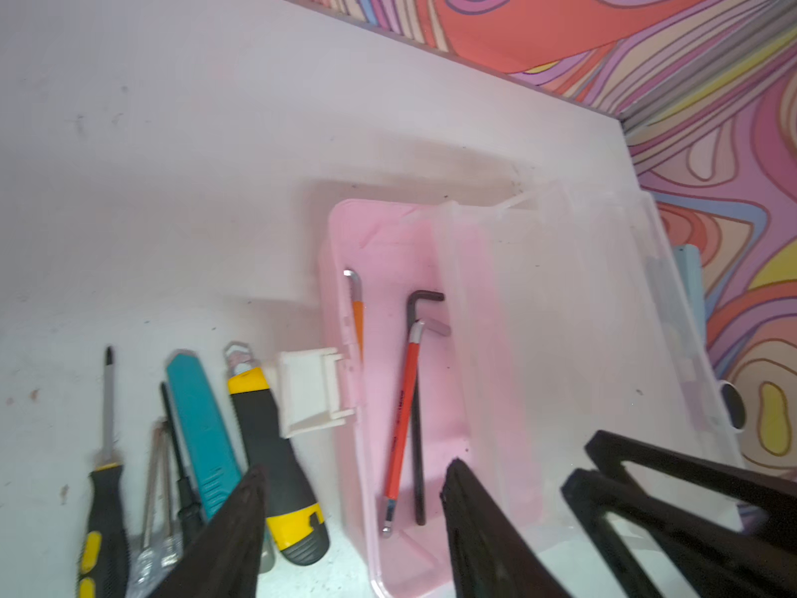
(1) To pick up the yellow-and-black utility knife seen at (296, 516), how wide is it across, in centimeters? Number only.
Solution: 3.2
(2) Distance of the yellow-and-black utility knife seen at (296, 516) from the lens, in centimeters? Number only.
Solution: 24.8
(3) the depth at the black-and-yellow rubber-handled screwdriver seen at (103, 565), in centimeters? Number only.
Solution: 20.1
